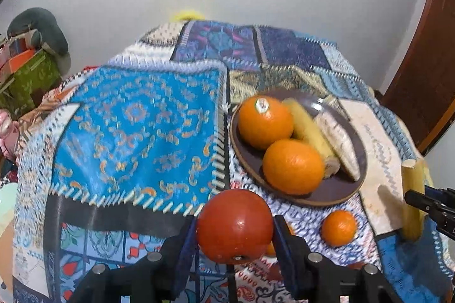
Q: Which way across the photo must the patchwork cloth at pixel (85, 158) be dragged so that it reaches the red tomato at pixel (236, 222)? Answer right or left.
A: Right.
Q: To get the brown plate at pixel (339, 187) over to the red tomato at pixel (236, 222), would it have to go right or left in the image?
A: Left.
Q: To reach the patchwork cloth at pixel (85, 158), which is stationary, would the red tomato at pixel (236, 222) move closer to the camera or farther from the camera?
A: Farther.
Q: vertically in the picture, does the patchwork cloth at pixel (85, 158) go down or up to reach the red tomato at pixel (236, 222)?
A: Down.
Q: Is the red tomato at pixel (236, 222) skinnier than 7.8 centimetres?
A: Yes.
